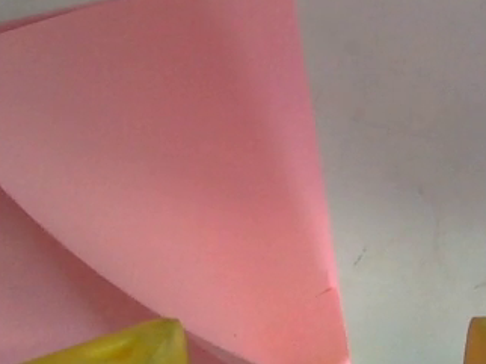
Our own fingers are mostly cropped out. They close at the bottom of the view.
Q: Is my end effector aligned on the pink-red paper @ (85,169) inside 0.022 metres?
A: No.
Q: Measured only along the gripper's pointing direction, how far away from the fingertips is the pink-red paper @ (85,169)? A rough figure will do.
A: Still 2 inches.
